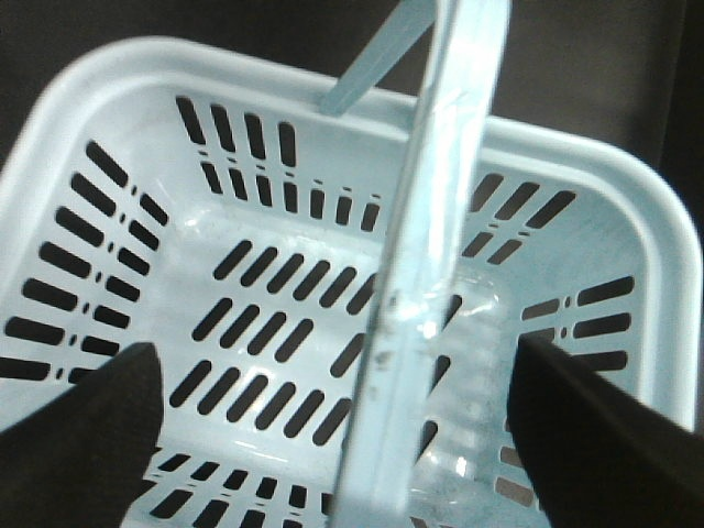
How far is the point at <156, 79> to the basket at <276, 83>, in inches? Format: JSON
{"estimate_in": 2.2}
quick q: the point at <656, 479> farther from cam than the basket at <276, 83>? Format: JSON
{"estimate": false}
If you measured from the camera, how much farther would the point at <482, 402> be than the point at <131, 128>, in inches? Format: JSON
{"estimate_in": 3.3}
What's the z-distance of the point at <156, 79> from the camera, in inches? Format: JSON
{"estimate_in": 9.8}
Camera distance of the point at <20, 97>, in inches? Format: JSON
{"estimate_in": 16.4}
i need the depth for the point at <90, 177>
Answer in inches. Format: JSON
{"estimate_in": 10.3}
